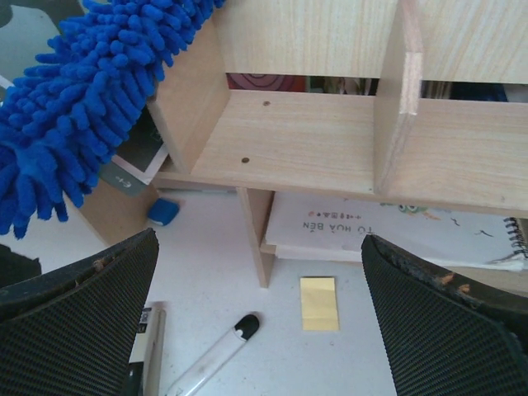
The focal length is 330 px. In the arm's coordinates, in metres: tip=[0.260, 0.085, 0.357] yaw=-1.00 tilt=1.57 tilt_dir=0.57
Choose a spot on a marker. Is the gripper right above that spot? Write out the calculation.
Marker: pixel (235, 338)
Spot straight below the gripper: (291, 390)
Gap right in the image: about -0.073 m
Gap up in the image: about 0.060 m
Image right, in the arm's axes = (cos(yaw), sin(yaw)) = (cos(-1.00), sin(-1.00)) = (0.540, -0.841)
Image up, in the arm's axes = (-sin(yaw), cos(yaw)) = (0.841, 0.540)
Move = gap right * image right + gap up * image up = -0.073 * (0.540, -0.841) + 0.060 * (0.841, 0.540) = (0.011, 0.094) m
Goal = tip + move = (0.260, 0.085) + (0.011, 0.094) = (0.271, 0.179) m
Length of the move = sqrt(0.011^2 + 0.094^2) = 0.095 m
Lined up (within 0.02 m)? 0.095 >= 0.02, so no
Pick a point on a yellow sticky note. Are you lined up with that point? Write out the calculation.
Yellow sticky note: pixel (318, 290)
Spot straight below the gripper: (291, 390)
Gap right in the image: about 0.046 m
Gap up in the image: about 0.130 m
Image right, in the arm's axes = (cos(yaw), sin(yaw)) = (cos(-1.00), sin(-1.00)) = (0.540, -0.841)
Image up, in the arm's axes = (-sin(yaw), cos(yaw)) = (0.841, 0.540)
Move = gap right * image right + gap up * image up = 0.046 * (0.540, -0.841) + 0.130 * (0.841, 0.540) = (0.134, 0.032) m
Goal = tip + move = (0.260, 0.085) + (0.134, 0.032) = (0.394, 0.117) m
Length of the move = sqrt(0.134^2 + 0.032^2) = 0.138 m
Lined up (within 0.02 m)? 0.138 >= 0.02, so no
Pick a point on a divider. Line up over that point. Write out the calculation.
Divider: pixel (397, 101)
Spot straight below the gripper: (291, 390)
Gap right in the image: about 0.094 m
Gap up in the image: about 0.121 m
Image right, in the arm's axes = (cos(yaw), sin(yaw)) = (cos(-1.00), sin(-1.00)) = (0.540, -0.841)
Image up, in the arm's axes = (-sin(yaw), cos(yaw)) = (0.841, 0.540)
Move = gap right * image right + gap up * image up = 0.094 * (0.540, -0.841) + 0.121 * (0.841, 0.540) = (0.153, -0.014) m
Goal = tip + move = (0.260, 0.085) + (0.153, -0.014) = (0.413, 0.071) m
Length of the move = sqrt(0.153^2 + (-0.014)^2) = 0.154 m
Lined up before moving (within 0.02 m)? 0.154 >= 0.02, so no
